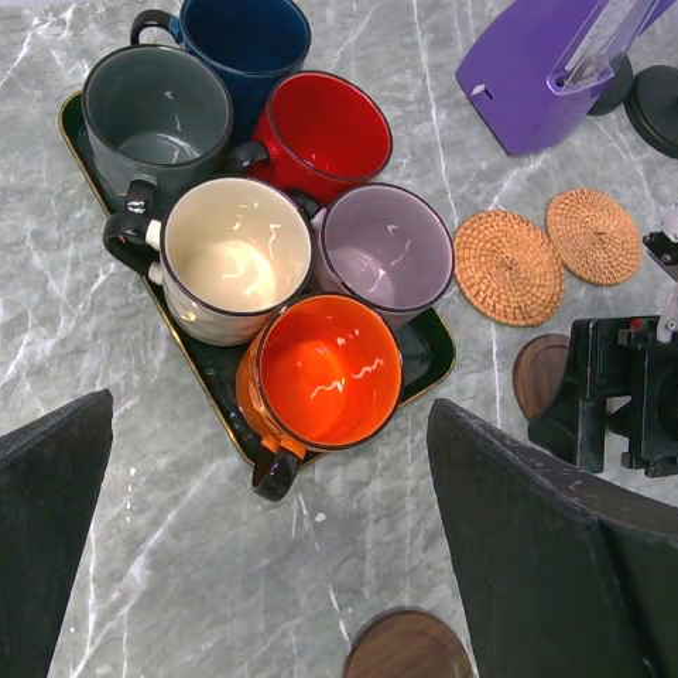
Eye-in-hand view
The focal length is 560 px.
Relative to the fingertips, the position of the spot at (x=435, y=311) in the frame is higher.
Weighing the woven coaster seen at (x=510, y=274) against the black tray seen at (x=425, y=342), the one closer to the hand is the black tray.
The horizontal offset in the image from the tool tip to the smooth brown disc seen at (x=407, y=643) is 8.2cm right.
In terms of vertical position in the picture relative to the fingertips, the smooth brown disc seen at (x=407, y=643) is further down.
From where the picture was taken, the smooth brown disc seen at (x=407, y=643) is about 35.7cm away.
